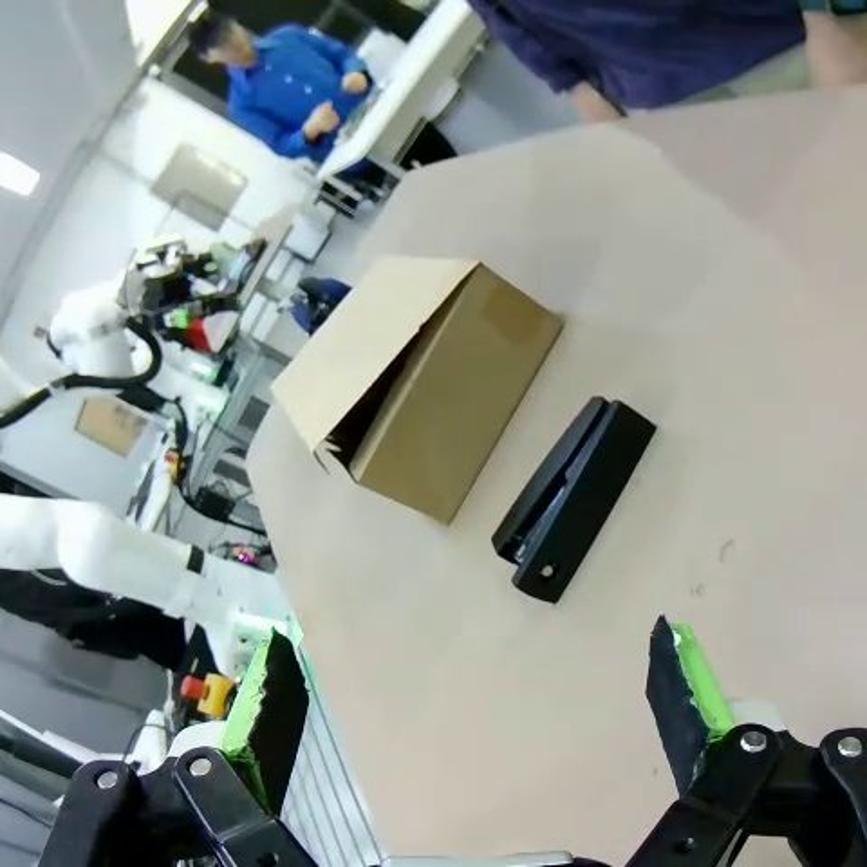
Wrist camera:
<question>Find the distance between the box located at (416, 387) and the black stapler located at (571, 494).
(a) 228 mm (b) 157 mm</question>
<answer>(b) 157 mm</answer>
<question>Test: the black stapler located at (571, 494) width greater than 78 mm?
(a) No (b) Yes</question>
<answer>(a) No</answer>
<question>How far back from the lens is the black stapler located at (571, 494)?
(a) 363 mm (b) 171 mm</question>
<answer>(a) 363 mm</answer>
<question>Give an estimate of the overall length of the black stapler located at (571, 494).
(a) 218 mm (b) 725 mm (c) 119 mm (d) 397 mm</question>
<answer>(c) 119 mm</answer>
